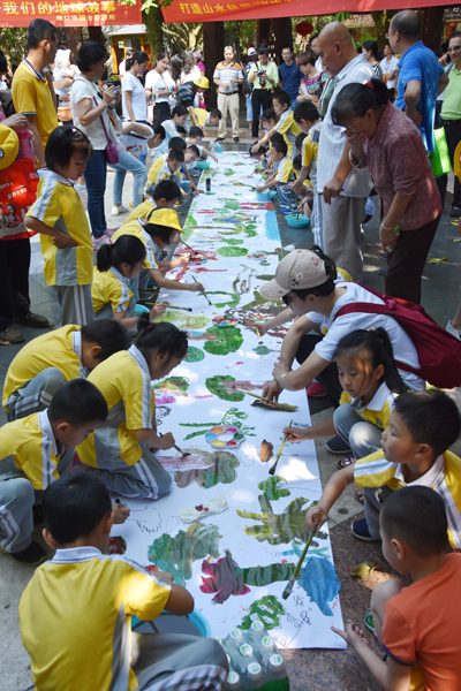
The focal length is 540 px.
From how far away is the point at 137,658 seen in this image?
4.37ft

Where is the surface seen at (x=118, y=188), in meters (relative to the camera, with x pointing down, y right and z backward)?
(-1.60, -1.14, -5.52)

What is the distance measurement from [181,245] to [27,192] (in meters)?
1.89

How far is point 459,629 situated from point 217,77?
979 centimetres

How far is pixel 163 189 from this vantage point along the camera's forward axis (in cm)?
401

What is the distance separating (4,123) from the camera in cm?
302

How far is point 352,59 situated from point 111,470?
111 inches

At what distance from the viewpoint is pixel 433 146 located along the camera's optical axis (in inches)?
143

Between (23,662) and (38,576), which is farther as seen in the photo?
(23,662)

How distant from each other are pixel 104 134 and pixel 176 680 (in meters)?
4.07

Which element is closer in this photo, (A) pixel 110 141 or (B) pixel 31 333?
(B) pixel 31 333

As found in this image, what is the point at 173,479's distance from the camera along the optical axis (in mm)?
2254

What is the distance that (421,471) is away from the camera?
1630 mm

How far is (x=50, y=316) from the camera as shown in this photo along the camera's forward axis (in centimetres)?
364

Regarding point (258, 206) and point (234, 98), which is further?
point (234, 98)

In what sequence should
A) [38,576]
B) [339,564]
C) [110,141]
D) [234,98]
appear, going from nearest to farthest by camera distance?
[38,576], [339,564], [110,141], [234,98]

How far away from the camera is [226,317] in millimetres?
3621

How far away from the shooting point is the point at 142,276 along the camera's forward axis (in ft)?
13.1

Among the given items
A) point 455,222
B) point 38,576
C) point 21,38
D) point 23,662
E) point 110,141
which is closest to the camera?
point 38,576

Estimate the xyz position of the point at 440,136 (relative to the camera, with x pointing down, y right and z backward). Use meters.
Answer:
(-1.37, 1.38, -3.57)

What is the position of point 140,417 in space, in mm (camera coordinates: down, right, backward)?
(270, -339, -2033)

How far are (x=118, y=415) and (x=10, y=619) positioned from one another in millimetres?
760

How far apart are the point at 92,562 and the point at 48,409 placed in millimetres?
694
